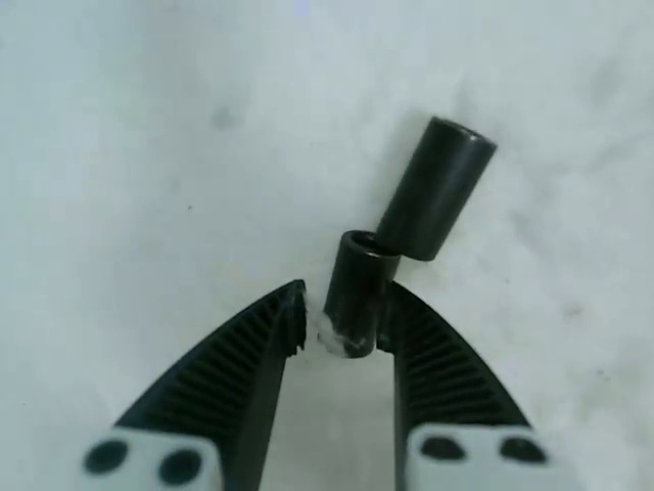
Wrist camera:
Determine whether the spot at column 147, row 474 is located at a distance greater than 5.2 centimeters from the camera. Yes.
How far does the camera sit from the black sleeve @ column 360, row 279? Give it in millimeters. 127 millimeters or so.
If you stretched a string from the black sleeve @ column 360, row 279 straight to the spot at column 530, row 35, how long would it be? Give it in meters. 0.073 meters
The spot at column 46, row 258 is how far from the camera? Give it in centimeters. About 19.8 centimeters.
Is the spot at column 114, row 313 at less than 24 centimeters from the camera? Yes.
